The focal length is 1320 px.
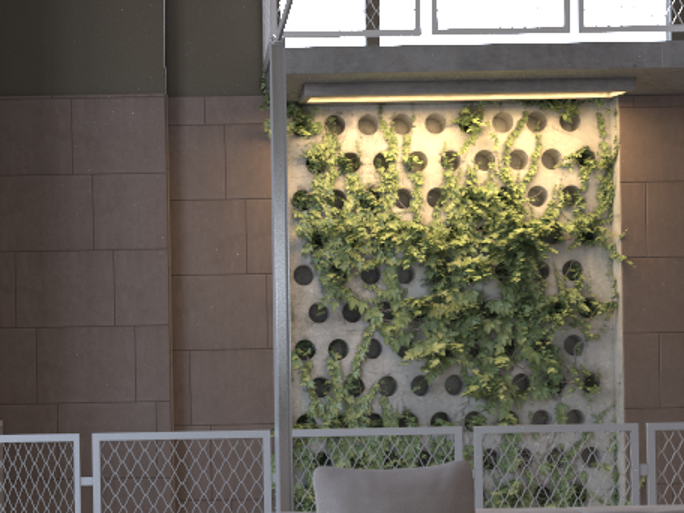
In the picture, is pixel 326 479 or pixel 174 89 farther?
pixel 174 89

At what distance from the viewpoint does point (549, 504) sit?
886 cm

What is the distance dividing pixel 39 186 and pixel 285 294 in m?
3.50

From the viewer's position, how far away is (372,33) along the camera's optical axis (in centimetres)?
813

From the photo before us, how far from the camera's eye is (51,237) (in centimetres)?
855

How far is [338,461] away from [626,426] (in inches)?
99.7

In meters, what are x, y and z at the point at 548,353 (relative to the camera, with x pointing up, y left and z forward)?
(-0.66, -1.38, 9.04)

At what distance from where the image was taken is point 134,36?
28.6ft

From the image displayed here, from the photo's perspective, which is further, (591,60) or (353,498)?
(591,60)

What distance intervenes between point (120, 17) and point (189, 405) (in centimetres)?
261

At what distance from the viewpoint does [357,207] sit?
29.6 feet

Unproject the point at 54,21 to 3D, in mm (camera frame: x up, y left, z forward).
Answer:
(1546, 1896, 8678)

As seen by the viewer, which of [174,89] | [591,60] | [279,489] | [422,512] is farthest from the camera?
[174,89]

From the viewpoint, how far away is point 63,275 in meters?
8.53

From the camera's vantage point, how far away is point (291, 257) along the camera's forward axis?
8.97m

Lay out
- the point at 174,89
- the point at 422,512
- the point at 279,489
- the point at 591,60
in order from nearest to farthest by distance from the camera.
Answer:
the point at 422,512
the point at 279,489
the point at 591,60
the point at 174,89

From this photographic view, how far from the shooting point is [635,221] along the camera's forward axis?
9.07 m

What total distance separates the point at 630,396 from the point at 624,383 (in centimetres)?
10

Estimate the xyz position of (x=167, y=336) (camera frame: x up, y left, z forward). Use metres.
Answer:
(-0.53, 1.15, 8.58)

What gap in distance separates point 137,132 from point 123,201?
46cm

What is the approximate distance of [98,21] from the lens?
8.71 m

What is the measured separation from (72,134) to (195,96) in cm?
87
